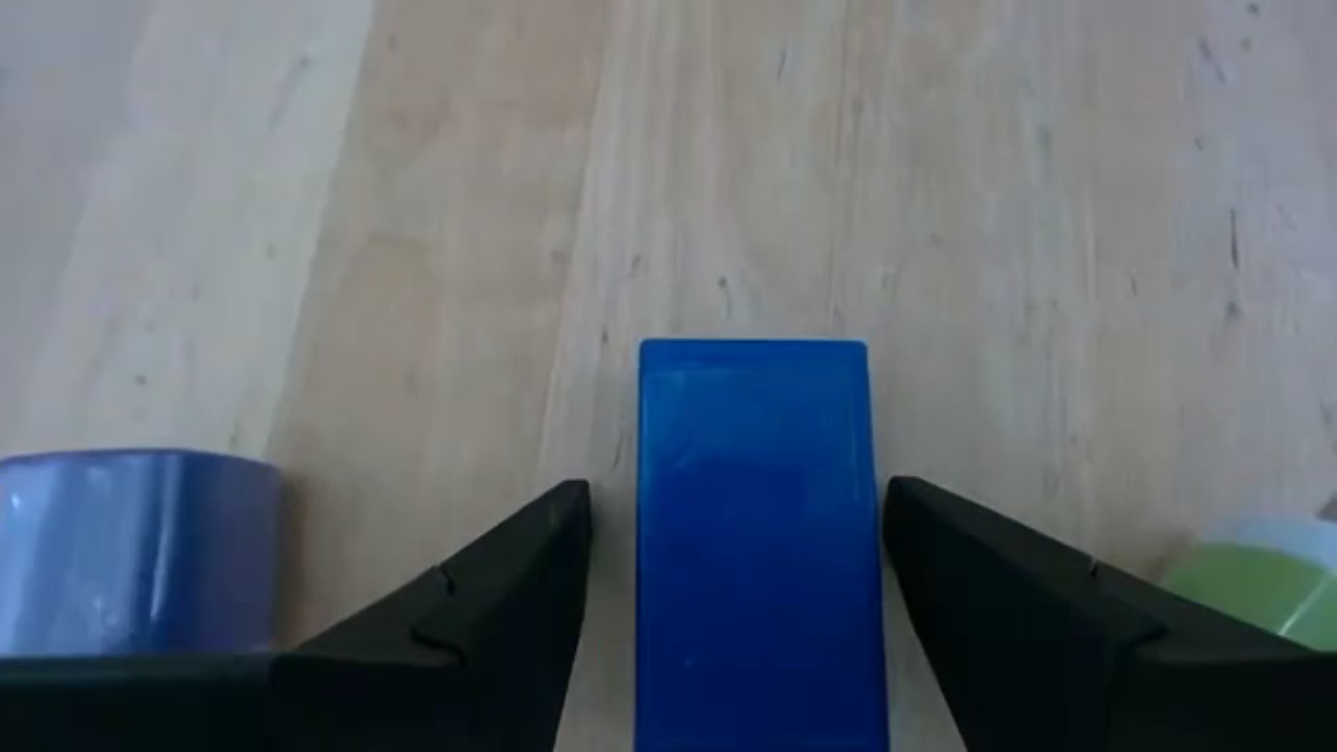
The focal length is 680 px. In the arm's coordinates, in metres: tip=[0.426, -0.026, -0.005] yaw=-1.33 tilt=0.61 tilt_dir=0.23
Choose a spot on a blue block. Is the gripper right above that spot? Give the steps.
Blue block: at (755, 531)
Spot straight below the gripper: (736, 501)
Error right in the picture ≈ 0.001 m
Error up in the picture ≈ -0.006 m
Picture right, in the arm's axes = (cos(yaw), sin(yaw)) = (cos(-1.33), sin(-1.33)) = (0.238, -0.971)
Picture up, in the arm's axes = (-sin(yaw), cos(yaw)) = (0.971, 0.238)
Move = error right × picture right + error up × picture up = 0.001 × (0.238, -0.971) + (-0.006) × (0.971, 0.238) = (-0.006, -0.002) m
Goal = tip + move = (0.426, -0.026) + (-0.006, -0.002) = (0.420, -0.028) m
Distance to move = √((-0.006)² + (-0.002)²) = 0.006 m
Lined up (within 0.02 m)? 0.006 < 0.02, so yes
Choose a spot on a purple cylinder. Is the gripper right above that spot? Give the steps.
Purple cylinder: at (134, 548)
Spot straight below the gripper: (736, 501)
Error right in the picture ≈ -0.076 m
Error up in the picture ≈ -0.008 m
Picture right, in the arm's axes = (cos(yaw), sin(yaw)) = (cos(-1.33), sin(-1.33)) = (0.238, -0.971)
Picture up, in the arm's axes = (-sin(yaw), cos(yaw)) = (0.971, 0.238)
Move = error right × picture right + error up × picture up = -0.076 × (0.238, -0.971) + (-0.008) × (0.971, 0.238) = (-0.026, 0.072) m
Goal = tip + move = (0.426, -0.026) + (-0.026, 0.072) = (0.400, 0.046) m
Distance to move = √((-0.026)² + 0.072²) = 0.077 m
Lined up (within 0.02 m)? 0.077 ≥ 0.02, so no
